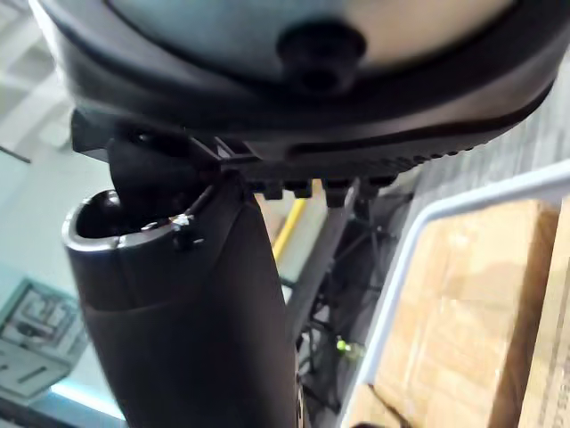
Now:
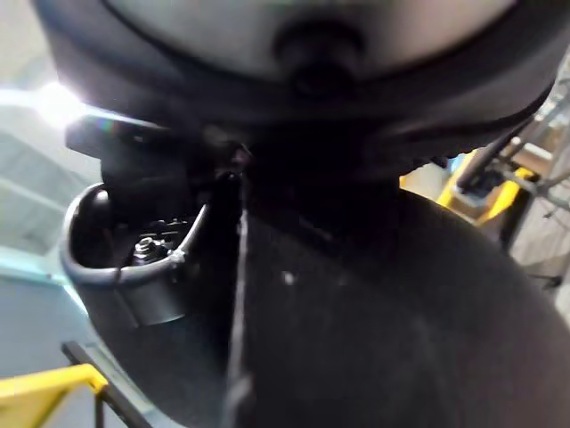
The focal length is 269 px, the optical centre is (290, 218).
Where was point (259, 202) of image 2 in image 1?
moved
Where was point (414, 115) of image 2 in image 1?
on the gripper
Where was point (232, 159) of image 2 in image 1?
moved
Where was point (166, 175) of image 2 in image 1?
moved
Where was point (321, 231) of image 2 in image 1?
moved
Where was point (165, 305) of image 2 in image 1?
moved
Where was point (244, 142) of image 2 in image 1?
moved
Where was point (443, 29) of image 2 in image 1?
moved
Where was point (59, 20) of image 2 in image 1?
moved
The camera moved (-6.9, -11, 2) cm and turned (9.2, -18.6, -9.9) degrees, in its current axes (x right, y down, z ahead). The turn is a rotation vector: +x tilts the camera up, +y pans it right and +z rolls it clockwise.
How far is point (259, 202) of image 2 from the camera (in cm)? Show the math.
In image 1: it moved, so can't triangulate
Estimated depth ~ 6.7 cm
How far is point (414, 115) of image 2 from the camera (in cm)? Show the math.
In image 1: it moves with the camera, so can't triangulate
Estimated depth ~ 5.6 cm
